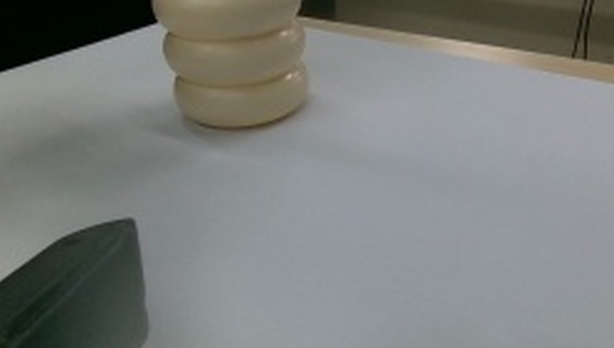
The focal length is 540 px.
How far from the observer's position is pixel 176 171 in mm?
350

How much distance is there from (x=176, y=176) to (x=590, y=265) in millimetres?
243

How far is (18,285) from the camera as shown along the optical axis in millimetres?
70

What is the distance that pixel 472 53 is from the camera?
1.825ft

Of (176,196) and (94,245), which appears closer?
(94,245)

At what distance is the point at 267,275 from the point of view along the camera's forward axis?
25.4 centimetres

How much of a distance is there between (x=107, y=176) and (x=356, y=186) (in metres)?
0.161

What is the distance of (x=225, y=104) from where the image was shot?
381 mm

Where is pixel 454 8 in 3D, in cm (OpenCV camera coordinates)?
(43.4, -48.2, 155.8)

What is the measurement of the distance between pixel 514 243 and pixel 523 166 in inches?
3.03

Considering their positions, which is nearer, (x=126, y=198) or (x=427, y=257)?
(x=427, y=257)

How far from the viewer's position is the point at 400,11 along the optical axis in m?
1.663

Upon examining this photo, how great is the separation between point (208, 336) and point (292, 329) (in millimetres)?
35

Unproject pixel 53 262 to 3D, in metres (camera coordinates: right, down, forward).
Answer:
(-0.034, 0.012, 0.075)

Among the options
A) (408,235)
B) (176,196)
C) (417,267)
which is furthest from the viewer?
(176,196)

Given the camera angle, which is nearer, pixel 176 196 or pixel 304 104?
pixel 176 196

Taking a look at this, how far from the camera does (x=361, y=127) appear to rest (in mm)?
381

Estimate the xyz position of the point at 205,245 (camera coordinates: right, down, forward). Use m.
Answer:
(-0.051, 0.037, 0.280)

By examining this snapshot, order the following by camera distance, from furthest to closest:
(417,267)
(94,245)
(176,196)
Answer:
(176,196) → (417,267) → (94,245)

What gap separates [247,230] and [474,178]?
0.438 feet

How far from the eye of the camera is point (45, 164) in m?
0.376

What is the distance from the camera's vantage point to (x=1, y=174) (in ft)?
1.216

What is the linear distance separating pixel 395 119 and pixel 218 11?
14.0 centimetres
